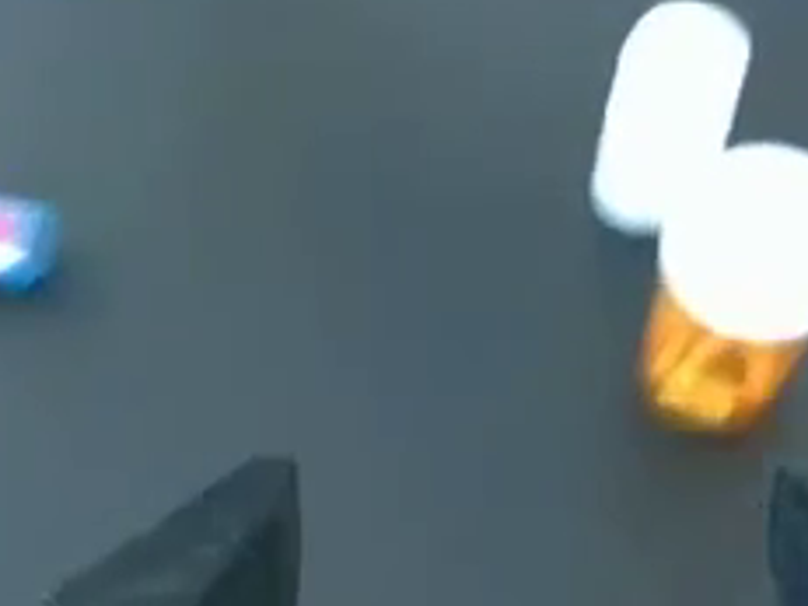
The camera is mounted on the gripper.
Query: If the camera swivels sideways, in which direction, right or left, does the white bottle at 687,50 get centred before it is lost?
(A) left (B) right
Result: B
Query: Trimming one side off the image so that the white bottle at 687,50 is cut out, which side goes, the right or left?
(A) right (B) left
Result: A
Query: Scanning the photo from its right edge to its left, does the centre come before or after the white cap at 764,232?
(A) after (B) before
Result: A
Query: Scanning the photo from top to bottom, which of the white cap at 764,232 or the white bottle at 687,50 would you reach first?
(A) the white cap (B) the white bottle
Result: B
